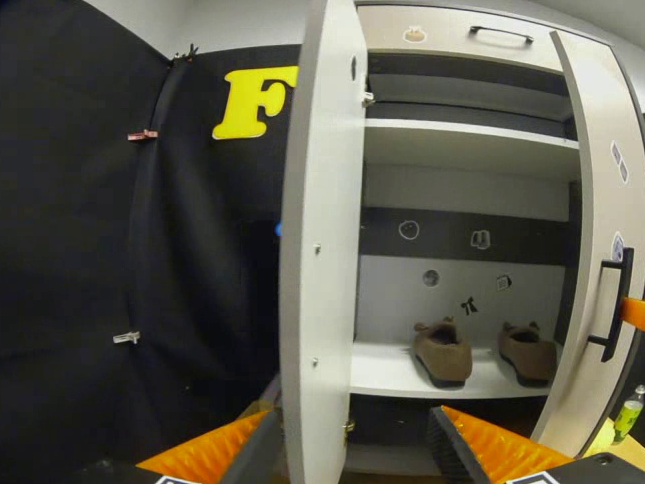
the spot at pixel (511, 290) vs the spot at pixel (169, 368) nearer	The spot at pixel (511, 290).
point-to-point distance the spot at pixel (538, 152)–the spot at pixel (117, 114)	110.5 cm.
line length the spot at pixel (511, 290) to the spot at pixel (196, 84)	124.4 cm.
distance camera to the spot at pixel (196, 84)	97.7 cm.
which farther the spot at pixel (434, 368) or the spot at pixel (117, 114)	The spot at pixel (117, 114).
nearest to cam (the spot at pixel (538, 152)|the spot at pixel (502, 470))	The spot at pixel (502, 470).
